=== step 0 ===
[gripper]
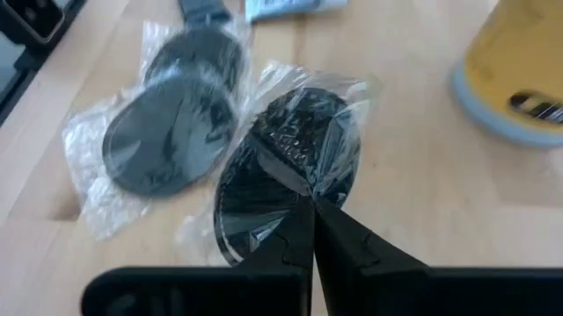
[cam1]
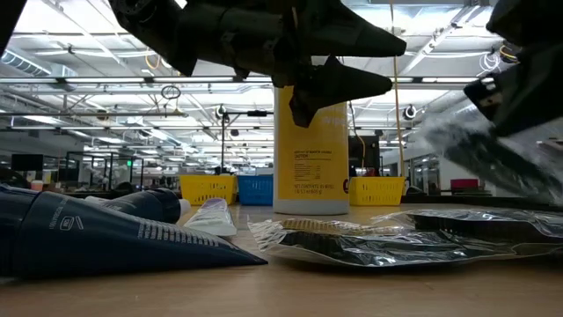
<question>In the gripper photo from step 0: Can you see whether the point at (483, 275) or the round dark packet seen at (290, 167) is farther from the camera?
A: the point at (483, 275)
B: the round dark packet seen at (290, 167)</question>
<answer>B</answer>
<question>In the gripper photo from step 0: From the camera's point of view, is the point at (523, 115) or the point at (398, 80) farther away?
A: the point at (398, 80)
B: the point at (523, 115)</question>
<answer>A</answer>
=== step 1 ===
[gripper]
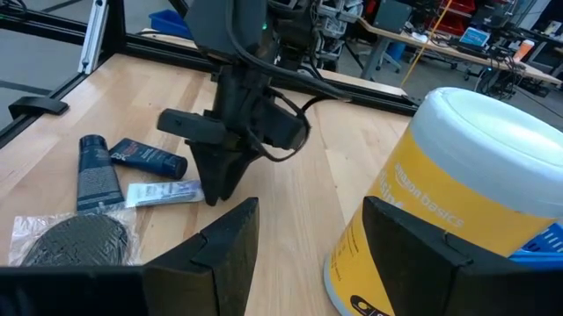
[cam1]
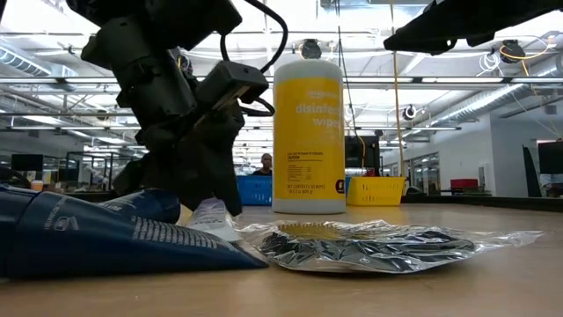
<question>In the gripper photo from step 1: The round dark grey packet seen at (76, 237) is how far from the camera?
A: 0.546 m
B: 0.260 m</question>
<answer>B</answer>
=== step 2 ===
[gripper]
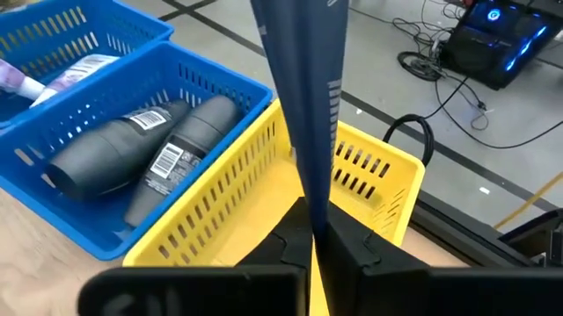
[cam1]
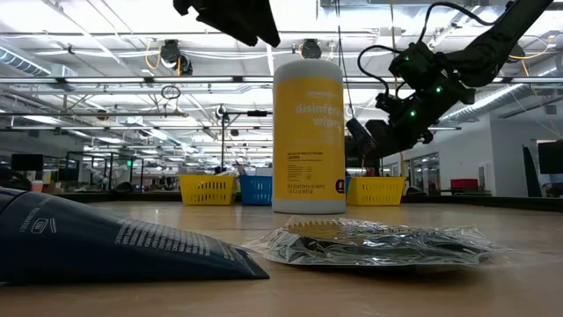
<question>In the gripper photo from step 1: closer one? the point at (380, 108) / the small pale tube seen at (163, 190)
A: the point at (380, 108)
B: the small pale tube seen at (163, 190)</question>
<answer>B</answer>
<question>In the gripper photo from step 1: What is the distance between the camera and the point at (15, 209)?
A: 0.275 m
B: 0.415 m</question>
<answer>A</answer>
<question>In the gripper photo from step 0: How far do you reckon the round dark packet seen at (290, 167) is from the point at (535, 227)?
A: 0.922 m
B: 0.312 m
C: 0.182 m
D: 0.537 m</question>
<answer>C</answer>
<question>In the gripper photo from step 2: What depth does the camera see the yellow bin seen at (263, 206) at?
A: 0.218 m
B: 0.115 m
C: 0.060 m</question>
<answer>A</answer>
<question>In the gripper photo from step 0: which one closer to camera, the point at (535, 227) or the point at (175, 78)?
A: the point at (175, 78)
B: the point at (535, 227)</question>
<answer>B</answer>
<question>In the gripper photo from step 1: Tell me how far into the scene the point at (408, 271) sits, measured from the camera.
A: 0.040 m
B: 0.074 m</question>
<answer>B</answer>
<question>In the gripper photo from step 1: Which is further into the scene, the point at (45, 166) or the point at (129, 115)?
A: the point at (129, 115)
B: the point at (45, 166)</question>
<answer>A</answer>
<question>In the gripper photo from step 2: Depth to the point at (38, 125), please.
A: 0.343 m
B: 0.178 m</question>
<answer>B</answer>
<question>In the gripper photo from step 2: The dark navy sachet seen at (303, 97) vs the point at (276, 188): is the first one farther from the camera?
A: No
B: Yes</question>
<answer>A</answer>
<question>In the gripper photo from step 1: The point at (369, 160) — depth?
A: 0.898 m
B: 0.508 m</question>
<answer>B</answer>
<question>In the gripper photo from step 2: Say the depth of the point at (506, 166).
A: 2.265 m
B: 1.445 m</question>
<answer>B</answer>
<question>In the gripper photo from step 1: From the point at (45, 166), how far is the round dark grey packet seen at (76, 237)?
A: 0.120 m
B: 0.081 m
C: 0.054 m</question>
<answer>A</answer>
